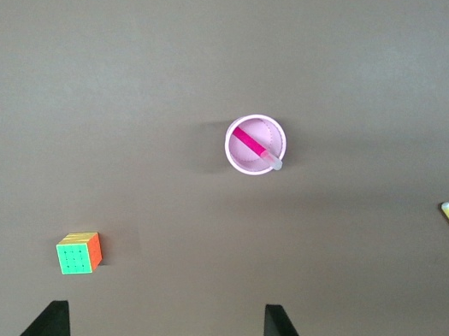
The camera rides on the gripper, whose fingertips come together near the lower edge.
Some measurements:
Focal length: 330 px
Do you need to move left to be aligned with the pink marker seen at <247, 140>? No
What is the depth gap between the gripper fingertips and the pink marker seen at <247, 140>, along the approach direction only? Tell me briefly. Roughly 38.7 centimetres ahead of the tips.
